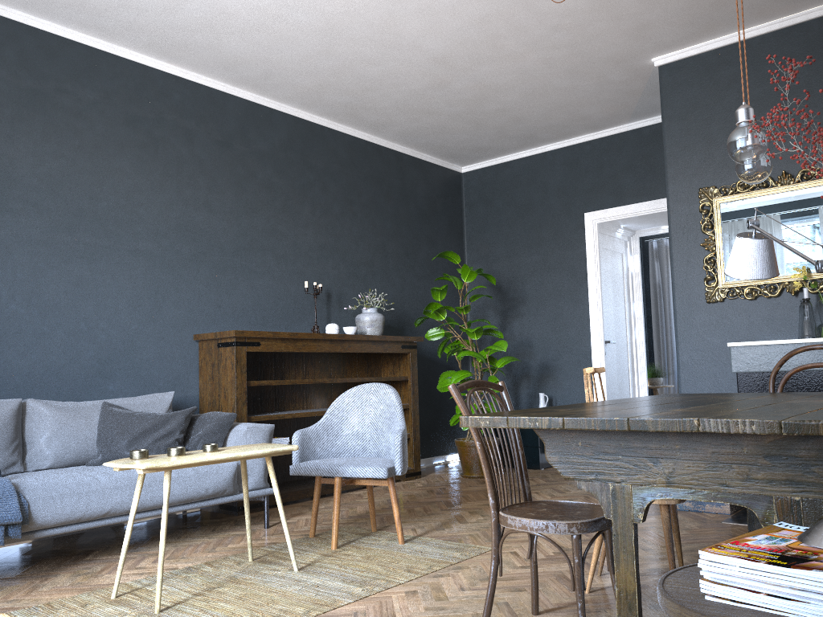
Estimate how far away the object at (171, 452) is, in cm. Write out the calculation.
Edge pixels: (129, 454), (218, 448)
Physical size ≈ 36.4 cm
Apparent size = √((218 - 129)² + (454 - 448)²) = 89 px
Focal length ≈ 710 px
Distance from the camera = focal length · physical size / apparent size = 710 · 36.4 / 89 = 290.4 cm
